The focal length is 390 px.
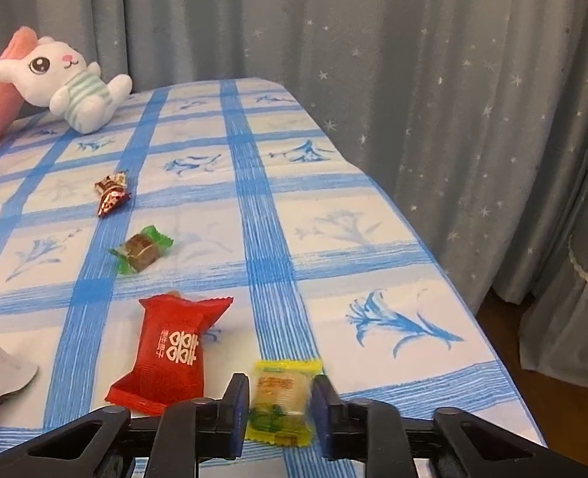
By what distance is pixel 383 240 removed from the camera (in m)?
0.28

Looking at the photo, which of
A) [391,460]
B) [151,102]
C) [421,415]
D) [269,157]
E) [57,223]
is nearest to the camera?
[391,460]

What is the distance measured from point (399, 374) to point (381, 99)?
2.469ft

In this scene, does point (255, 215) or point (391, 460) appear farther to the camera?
point (255, 215)

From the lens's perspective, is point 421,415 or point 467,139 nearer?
point 421,415

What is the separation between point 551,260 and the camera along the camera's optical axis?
1133 millimetres

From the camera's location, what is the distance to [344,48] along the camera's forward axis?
740mm

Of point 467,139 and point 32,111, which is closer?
point 32,111

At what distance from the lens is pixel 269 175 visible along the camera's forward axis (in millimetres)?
356

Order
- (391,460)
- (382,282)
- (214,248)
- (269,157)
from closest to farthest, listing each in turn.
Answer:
(391,460) < (382,282) < (214,248) < (269,157)

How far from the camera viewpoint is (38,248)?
270 mm

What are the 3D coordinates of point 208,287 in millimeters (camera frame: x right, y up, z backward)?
(-52, -29, -239)

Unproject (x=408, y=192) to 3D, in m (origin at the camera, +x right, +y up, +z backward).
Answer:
(0.309, 0.132, -1.053)

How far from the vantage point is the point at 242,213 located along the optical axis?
306 mm

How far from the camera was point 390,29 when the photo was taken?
73.9 centimetres

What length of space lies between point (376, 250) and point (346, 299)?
56mm

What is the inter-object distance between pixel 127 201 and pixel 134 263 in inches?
3.76

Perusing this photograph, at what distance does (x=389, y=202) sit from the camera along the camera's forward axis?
326 millimetres

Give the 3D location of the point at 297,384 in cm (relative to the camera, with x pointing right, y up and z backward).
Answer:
(0.1, -5.2, -13.7)

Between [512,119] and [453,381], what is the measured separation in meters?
0.90

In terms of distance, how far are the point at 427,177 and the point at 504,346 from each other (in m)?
0.62

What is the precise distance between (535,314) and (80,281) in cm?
129.4

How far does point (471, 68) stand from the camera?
32.77 inches
